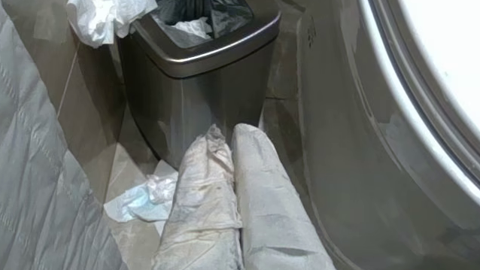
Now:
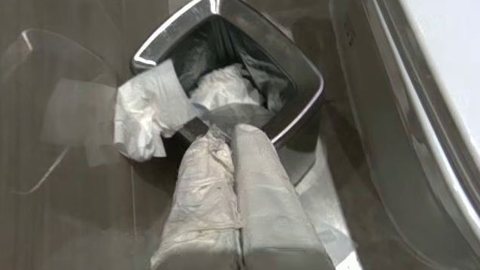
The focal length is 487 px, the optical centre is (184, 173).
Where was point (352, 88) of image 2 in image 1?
[303, 90]
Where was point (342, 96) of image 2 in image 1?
[292, 98]
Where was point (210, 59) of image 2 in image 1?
[179, 6]
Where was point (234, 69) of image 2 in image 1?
[199, 22]
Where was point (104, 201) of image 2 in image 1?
[38, 33]
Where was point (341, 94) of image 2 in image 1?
[291, 96]
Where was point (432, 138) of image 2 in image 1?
[372, 19]
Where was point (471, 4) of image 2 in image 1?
out of view
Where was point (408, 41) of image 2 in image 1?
out of view
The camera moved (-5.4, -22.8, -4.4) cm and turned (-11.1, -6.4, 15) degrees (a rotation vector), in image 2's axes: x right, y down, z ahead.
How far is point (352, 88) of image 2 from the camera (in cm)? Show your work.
In image 1: (303, 90)
Lens distortion: small
Without the rotation = (303, 90) rotated by (11.1, 6.4, -15) degrees = (330, -54)
Disparity in y = -54 - 88 = -142 px
Pixels from centre = -54 - 173 = -227 px
Depth = (focal length * move down - pixels from centre * move ahead) / disparity = (487 * (-22.8) - (-227) * (-4.4)) / (-142) = (-11103.6 - 998.8) / (-142) = -12102.4 / (-142) = 85.2 cm
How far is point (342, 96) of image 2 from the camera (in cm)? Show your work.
In image 1: (292, 98)
Lens distortion: small
Without the rotation = (292, 98) rotated by (11.1, 6.4, -15) degrees = (320, -42)
Disparity in y = -42 - 96 = -138 px
Pixels from centre = -42 - 173 = -215 px
Depth = (focal length * move down - pixels from centre * move ahead) / disparity = (487 * (-22.8) - (-215) * (-4.4)) / (-138) = (-11103.6 - 946) / (-138) = -12049.6 / (-138) = 87.3 cm
